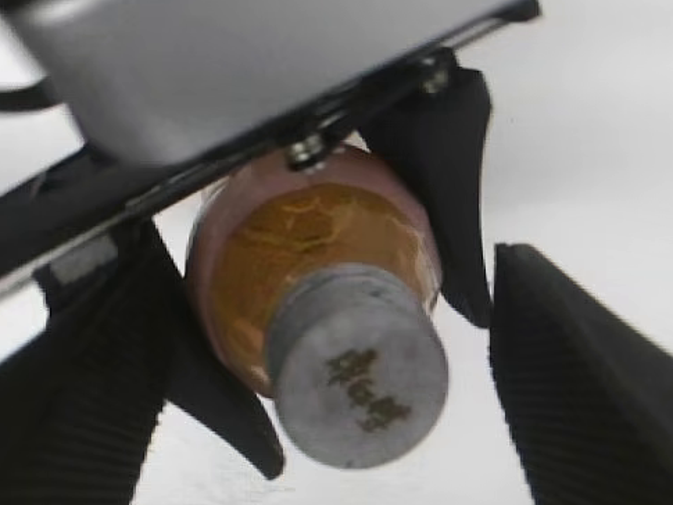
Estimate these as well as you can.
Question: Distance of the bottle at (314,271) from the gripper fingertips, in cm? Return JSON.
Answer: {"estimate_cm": 0.9}

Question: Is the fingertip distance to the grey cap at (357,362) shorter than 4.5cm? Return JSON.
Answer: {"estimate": true}

